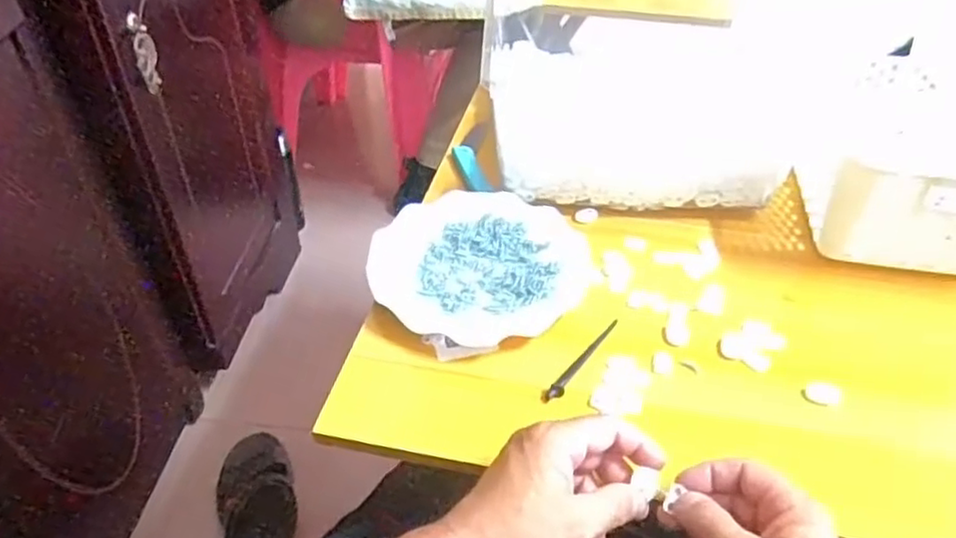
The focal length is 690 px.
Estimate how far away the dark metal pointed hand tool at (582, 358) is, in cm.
53.6
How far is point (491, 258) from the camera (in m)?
0.588
